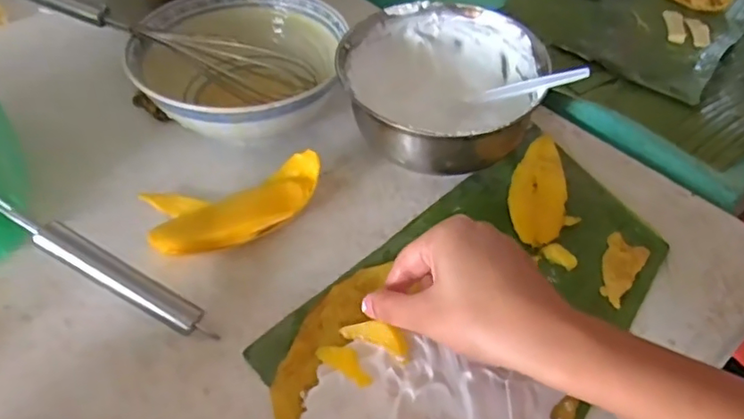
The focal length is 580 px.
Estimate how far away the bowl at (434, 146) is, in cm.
46.6
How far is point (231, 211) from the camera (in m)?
0.40
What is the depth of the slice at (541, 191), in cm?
44.8
